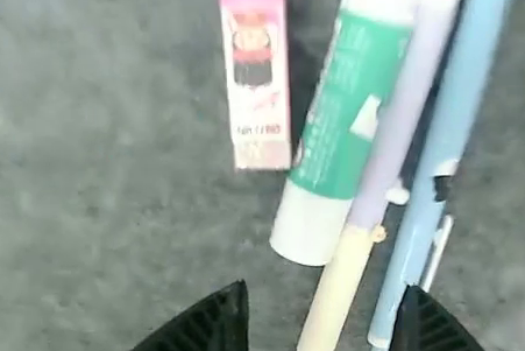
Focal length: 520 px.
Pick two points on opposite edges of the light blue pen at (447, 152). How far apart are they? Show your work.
Real size ≈ 1.1 cm
Opposite edges: (425, 146), (460, 156)
Size in pixels = √((460 - 425)² + (156 - 146)²) = 36 px
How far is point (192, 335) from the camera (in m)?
0.11
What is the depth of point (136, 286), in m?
0.17
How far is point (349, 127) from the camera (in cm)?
14.5
